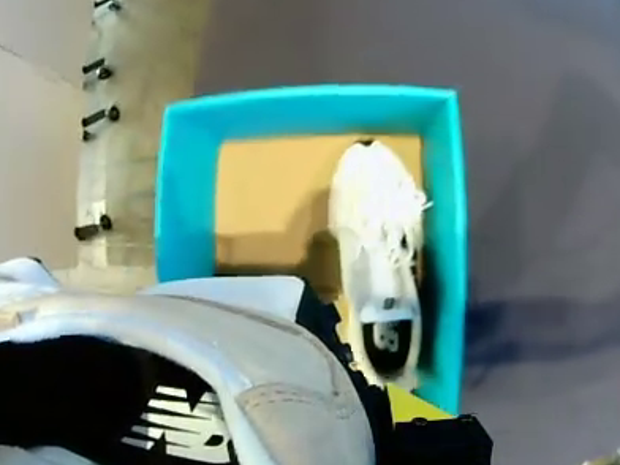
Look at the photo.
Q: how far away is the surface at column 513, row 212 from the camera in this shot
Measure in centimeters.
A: Maybe 40.9 centimeters.
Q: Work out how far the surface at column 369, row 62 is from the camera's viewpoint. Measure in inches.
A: About 17.3 inches.
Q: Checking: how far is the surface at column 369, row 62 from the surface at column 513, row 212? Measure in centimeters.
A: roughly 30.1 centimeters
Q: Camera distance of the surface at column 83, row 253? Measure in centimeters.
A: Roughly 133.2 centimeters from the viewpoint.
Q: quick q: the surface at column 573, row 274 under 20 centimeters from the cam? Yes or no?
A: No
